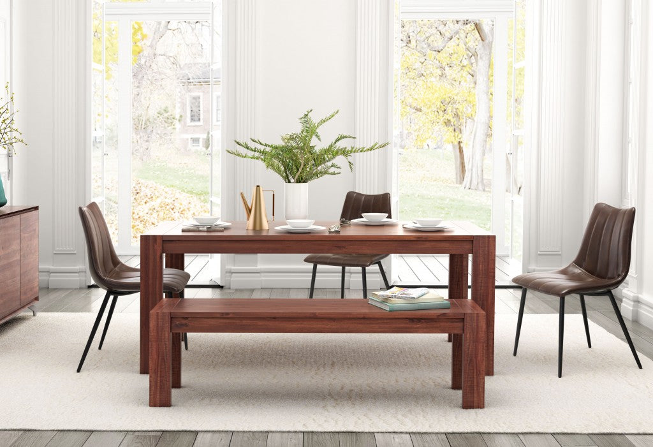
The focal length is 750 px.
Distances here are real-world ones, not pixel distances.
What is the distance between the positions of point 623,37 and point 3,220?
14.6 ft

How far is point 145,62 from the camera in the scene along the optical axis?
8.55 metres

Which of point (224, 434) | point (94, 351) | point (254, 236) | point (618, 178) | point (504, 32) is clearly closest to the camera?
point (224, 434)

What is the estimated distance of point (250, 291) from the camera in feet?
19.1

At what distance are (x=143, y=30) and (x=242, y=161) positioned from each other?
355 centimetres

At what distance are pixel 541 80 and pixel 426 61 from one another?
4487 millimetres

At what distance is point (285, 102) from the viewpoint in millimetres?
5879

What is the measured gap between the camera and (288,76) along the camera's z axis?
231 inches

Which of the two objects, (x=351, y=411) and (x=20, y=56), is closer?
(x=351, y=411)

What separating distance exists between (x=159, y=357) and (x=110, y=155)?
504 centimetres

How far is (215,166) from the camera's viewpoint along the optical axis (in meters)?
6.02

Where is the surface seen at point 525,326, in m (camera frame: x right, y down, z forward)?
(1.24, 0.64, 4.68)

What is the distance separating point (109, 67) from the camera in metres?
7.72

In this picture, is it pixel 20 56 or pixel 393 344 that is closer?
pixel 393 344

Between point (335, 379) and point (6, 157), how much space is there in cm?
332

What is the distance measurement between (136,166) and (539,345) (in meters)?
5.98

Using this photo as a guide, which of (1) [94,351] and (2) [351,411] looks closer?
(2) [351,411]

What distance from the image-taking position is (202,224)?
3.63 m

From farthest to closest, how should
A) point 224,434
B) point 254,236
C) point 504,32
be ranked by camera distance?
point 504,32 > point 254,236 > point 224,434

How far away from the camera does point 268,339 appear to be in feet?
14.2

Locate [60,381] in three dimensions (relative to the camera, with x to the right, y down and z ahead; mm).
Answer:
(-1240, 738, 3494)

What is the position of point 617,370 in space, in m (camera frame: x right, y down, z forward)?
(1.45, 0.73, 3.72)

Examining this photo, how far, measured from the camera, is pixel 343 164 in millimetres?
5883
